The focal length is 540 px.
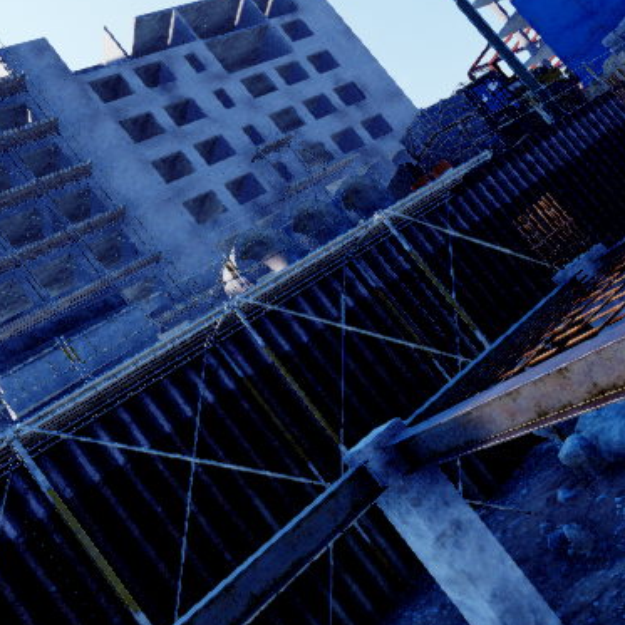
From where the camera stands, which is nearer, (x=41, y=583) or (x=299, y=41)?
(x=41, y=583)

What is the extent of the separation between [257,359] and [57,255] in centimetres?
2959

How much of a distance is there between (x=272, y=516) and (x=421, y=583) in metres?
3.11

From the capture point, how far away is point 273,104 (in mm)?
49261

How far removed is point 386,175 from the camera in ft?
170

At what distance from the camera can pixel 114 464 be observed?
8832 mm

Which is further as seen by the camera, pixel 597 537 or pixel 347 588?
pixel 347 588

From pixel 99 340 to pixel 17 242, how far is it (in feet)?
101

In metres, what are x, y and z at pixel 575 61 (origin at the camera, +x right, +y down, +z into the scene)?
(23.08, -21.68, 53.23)

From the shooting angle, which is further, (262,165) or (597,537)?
(262,165)

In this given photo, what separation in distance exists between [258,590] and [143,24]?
175 feet

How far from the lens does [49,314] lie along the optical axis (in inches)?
1290

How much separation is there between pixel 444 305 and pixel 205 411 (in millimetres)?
6607

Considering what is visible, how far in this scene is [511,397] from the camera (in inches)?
173

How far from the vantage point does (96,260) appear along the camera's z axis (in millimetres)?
36286

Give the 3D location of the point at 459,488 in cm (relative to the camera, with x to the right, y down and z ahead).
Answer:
(307, 375, 1107)

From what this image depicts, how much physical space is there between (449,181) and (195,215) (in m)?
34.4

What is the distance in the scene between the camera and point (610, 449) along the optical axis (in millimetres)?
9298

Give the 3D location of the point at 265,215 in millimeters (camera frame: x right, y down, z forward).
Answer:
(-3856, -7272, 43454)

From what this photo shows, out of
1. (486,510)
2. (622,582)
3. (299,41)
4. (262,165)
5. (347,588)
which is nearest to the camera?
(622,582)

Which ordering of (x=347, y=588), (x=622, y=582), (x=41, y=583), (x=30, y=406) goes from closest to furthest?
(x=622, y=582), (x=41, y=583), (x=347, y=588), (x=30, y=406)

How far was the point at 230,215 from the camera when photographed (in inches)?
1662

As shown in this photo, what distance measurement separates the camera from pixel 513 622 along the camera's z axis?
547 centimetres
